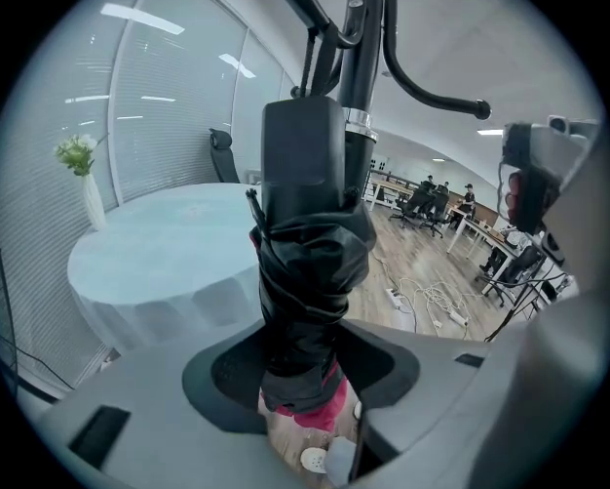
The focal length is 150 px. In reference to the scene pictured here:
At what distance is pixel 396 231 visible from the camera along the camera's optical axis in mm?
2691

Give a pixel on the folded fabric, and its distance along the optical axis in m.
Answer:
[306,278], 0.068 m

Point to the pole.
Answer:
(360, 83)

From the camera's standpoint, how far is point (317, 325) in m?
0.077

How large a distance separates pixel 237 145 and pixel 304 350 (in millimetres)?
1766

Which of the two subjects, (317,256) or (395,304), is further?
(395,304)

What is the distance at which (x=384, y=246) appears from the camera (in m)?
2.092

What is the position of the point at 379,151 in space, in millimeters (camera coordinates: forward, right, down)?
(3465, 2096, -2613)

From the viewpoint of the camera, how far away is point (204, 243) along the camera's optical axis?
1.056ft

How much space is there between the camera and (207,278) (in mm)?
241

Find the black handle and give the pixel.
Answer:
[301,155]

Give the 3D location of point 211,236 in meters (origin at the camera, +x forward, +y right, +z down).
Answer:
(0.350, -0.245, -0.020)

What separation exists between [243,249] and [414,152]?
5.155 meters

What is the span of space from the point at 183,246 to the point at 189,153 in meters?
1.024

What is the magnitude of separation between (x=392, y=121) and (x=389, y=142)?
0.598m

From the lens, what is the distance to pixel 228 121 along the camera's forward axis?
1.030 meters

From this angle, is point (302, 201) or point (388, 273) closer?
point (302, 201)

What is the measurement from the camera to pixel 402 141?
311.0 cm

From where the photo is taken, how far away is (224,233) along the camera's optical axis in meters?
0.371

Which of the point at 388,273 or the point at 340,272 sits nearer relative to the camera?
the point at 340,272
